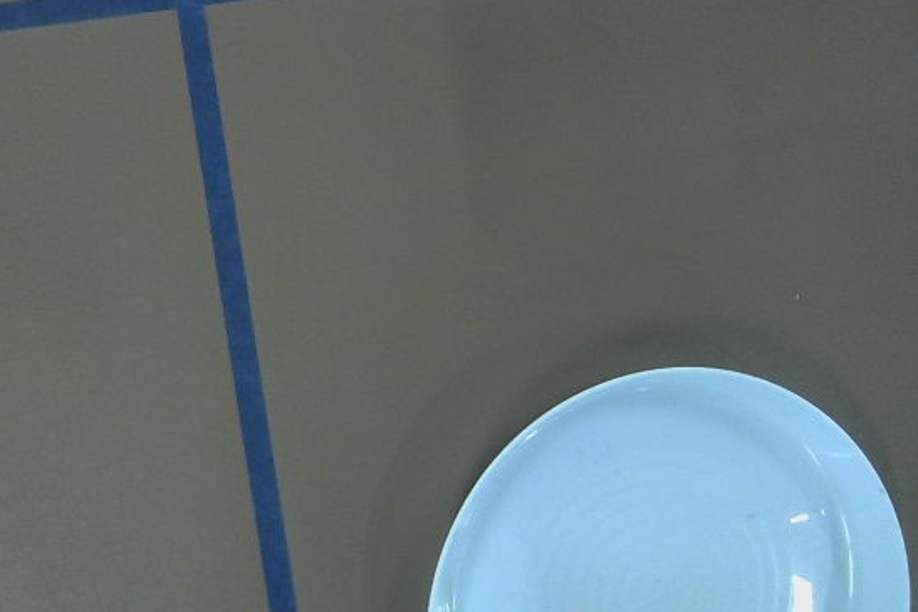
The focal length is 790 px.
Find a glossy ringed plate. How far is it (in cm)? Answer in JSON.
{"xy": [675, 495], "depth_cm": 30.5}
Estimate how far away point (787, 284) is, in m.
0.312
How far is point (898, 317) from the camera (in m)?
0.317
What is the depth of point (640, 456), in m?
0.303
